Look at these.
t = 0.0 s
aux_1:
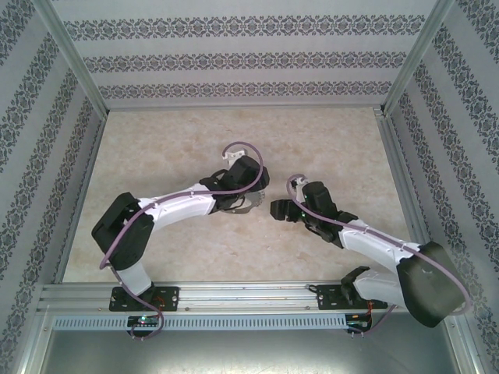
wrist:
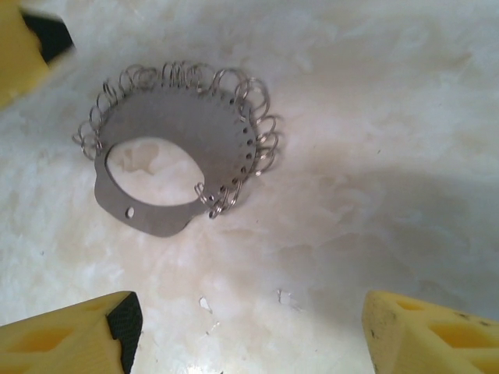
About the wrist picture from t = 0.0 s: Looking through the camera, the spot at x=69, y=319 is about 0.07 m away.
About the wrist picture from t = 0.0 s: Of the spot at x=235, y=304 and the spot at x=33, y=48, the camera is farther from the spot at x=235, y=304.
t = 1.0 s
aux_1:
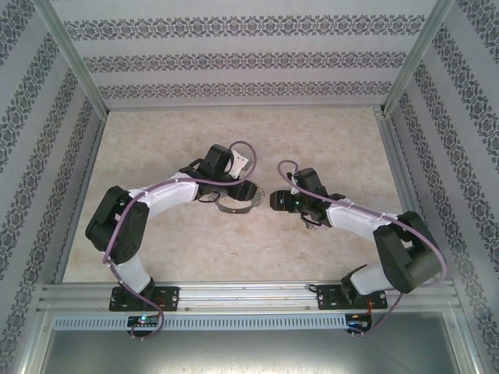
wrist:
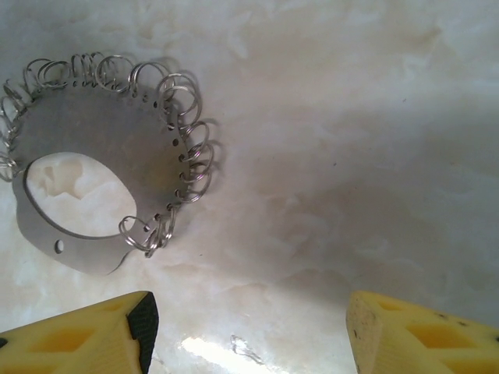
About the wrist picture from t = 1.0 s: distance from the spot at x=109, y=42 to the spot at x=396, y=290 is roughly 0.22 m
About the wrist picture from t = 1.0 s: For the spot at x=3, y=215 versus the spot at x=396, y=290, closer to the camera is the spot at x=396, y=290.
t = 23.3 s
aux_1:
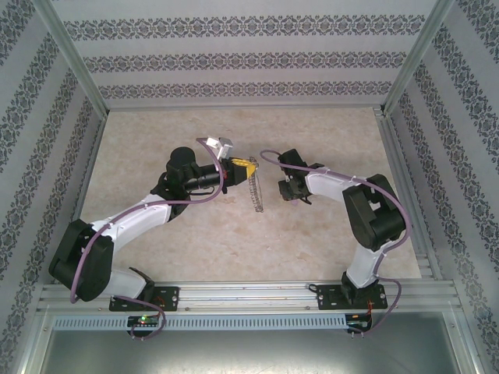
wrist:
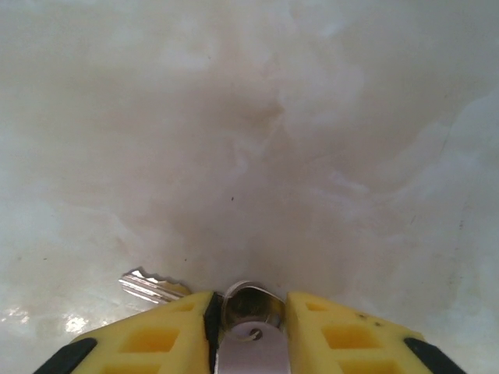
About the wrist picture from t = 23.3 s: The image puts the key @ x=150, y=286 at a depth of 0.09 m.
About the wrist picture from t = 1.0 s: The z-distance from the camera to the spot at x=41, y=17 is 0.24 m.
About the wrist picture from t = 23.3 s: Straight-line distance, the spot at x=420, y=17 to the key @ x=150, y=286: 0.12 m.
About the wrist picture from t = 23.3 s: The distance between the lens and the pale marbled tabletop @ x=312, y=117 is 0.09 m.
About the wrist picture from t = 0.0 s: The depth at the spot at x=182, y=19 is 0.28 m.
